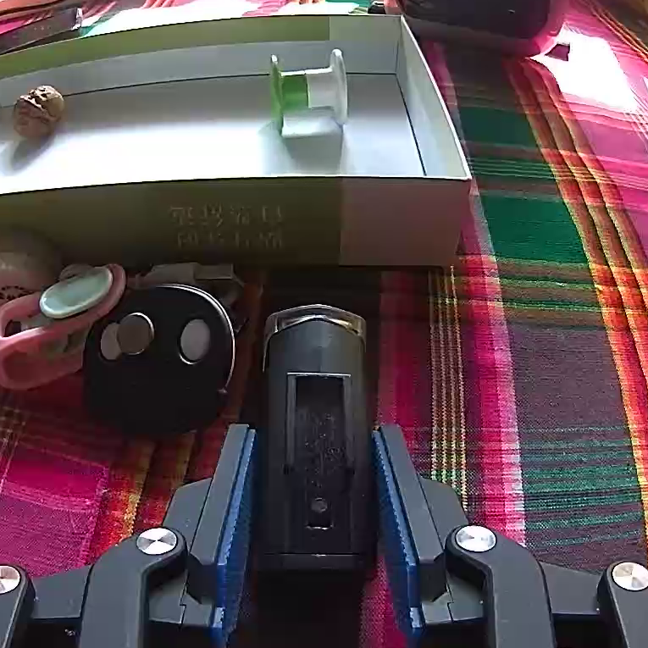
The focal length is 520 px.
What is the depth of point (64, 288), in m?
0.134
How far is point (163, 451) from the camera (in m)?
0.129
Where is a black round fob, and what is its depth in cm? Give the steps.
Pixel: (158, 359)
Opposite edges: (159, 285), (159, 436)
Size in the image = 436 - 285 = 151 px
Physical size ~ 3.9 cm
Depth = focal length * physical size / size in the image = 520 * 3.9 / 151 = 13.4 cm
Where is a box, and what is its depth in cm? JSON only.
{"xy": [168, 161], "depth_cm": 20.6}
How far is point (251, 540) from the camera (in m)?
0.099
